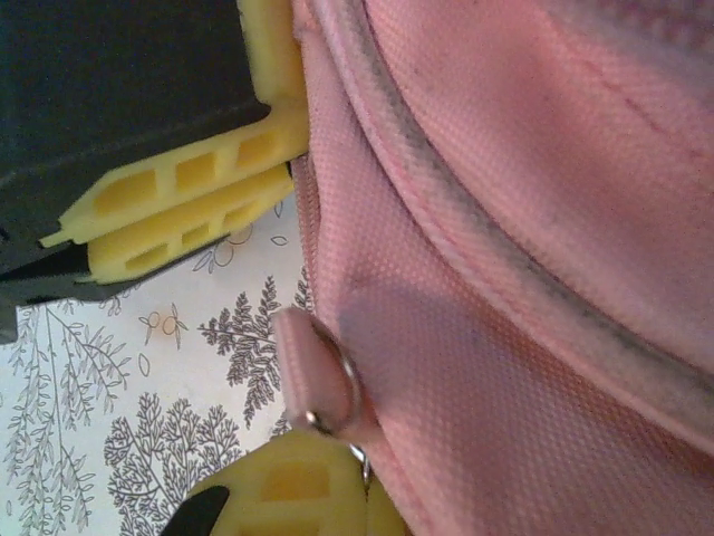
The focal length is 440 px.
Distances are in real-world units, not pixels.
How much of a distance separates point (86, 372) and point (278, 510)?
151 mm

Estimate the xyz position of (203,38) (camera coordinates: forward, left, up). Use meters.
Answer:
(0.064, 0.023, 0.034)

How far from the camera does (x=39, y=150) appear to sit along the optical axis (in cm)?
5.3

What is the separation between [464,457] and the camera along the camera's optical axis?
61mm

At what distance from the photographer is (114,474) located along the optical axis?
0.152 meters

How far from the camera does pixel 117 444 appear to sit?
0.155 m

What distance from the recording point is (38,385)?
0.183 meters

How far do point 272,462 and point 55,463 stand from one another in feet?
0.486

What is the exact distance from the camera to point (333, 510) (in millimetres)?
57

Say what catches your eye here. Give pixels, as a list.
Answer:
- bag [537,222]

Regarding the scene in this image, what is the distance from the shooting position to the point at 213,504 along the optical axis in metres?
0.058

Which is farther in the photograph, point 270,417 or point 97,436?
point 97,436

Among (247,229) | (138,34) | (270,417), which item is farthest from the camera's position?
(247,229)

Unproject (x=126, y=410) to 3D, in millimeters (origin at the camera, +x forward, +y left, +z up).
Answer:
(158, 85, -52)

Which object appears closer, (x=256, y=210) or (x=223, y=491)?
(x=223, y=491)

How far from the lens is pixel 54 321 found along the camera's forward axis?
0.625 ft

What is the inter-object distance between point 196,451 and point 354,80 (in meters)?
0.123
